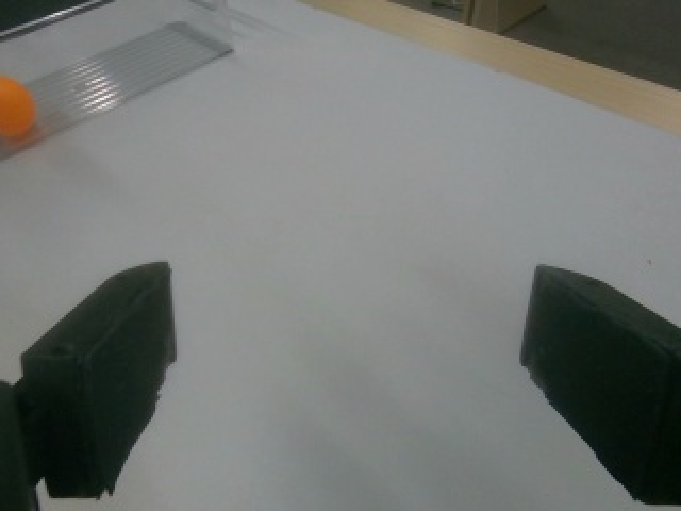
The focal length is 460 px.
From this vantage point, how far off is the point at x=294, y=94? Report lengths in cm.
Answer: 34.9 cm
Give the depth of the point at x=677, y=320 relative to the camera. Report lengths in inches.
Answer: 8.7 in
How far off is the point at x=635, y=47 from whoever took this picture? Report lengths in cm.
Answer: 176.2 cm
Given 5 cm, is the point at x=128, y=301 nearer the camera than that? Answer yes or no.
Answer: no
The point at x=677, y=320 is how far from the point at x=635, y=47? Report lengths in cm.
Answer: 196.0 cm
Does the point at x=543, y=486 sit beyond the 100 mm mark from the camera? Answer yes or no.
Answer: yes
